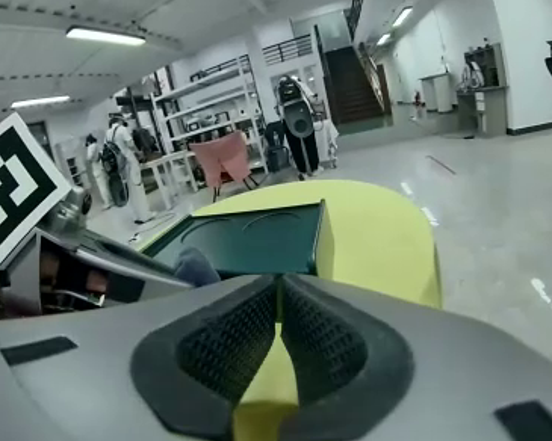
Query: depth from camera for the spot at pixel (x=115, y=18)
Options: 5.04 m | 2.00 m | 3.18 m
Result: 2.00 m
Query: Taking depth into account, what's the distance between the spot at pixel (x=474, y=153) and the spot at pixel (x=468, y=287)?
Options: 2.21 m | 0.48 m | 1.03 m | 0.22 m
Result: 2.21 m
Query: Tell me which of the spot at pixel (x=468, y=287) and the spot at pixel (x=474, y=153) is more distant from the lens.
Options: the spot at pixel (x=474, y=153) | the spot at pixel (x=468, y=287)
Result: the spot at pixel (x=474, y=153)
Query: Report the depth value at the spot at pixel (x=227, y=142).
Options: 2.48 m | 4.69 m
Result: 2.48 m
Query: Give me the direct distance from the spot at pixel (x=298, y=126) to the spot at pixel (x=82, y=56).
Options: 17.66 m | 6.46 m | 3.91 m | 10.68 m
Result: 3.91 m
Query: Give me the depth of the spot at pixel (x=82, y=56).
Options: 3.57 m | 1.80 m | 2.53 m
Result: 2.53 m
Query: The spot at pixel (x=489, y=189) — depth?
Options: 3.01 m | 6.09 m | 1.48 m | 12.35 m
Result: 1.48 m
